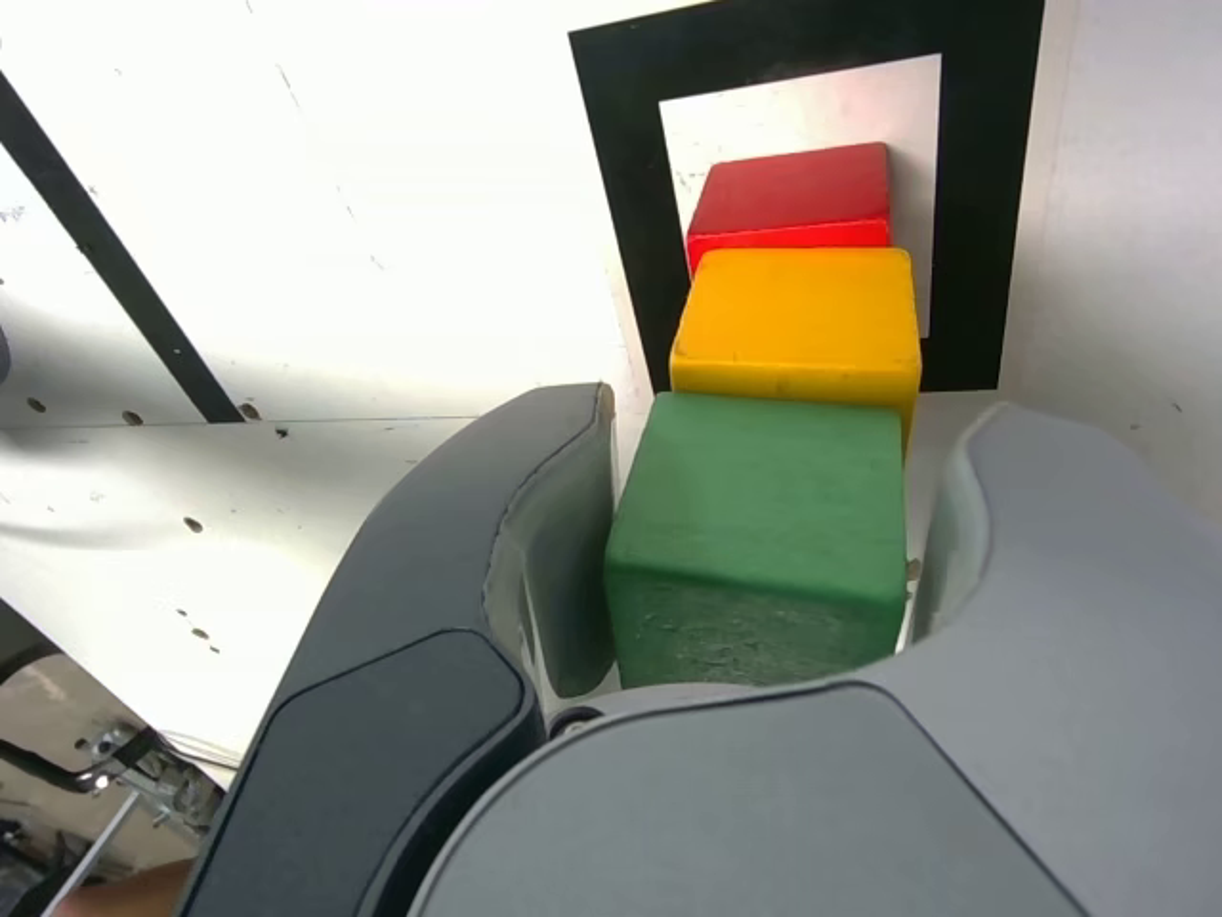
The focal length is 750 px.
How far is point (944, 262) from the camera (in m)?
0.182
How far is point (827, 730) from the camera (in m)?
0.059
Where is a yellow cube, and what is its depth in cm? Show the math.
Location: (783, 323)
Edges: (690, 297), (919, 350)
Span in pixels = sqrt((919 - 690)^2 + (350 - 297)^2) = 235 px
True span: about 4.2 cm
Distance from the camera = focal length * true span / span in pixels = 750 * 4.2 / 235 = 13.4 cm
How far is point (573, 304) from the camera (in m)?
0.218
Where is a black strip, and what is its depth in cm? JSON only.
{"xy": [176, 344], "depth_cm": 27.3}
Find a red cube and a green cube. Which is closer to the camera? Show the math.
Red cube: pixel (821, 199), depth: about 15.2 cm
Green cube: pixel (757, 539), depth: about 10.4 cm
Depths: 10.4 < 15.2
Closer to the camera: green cube
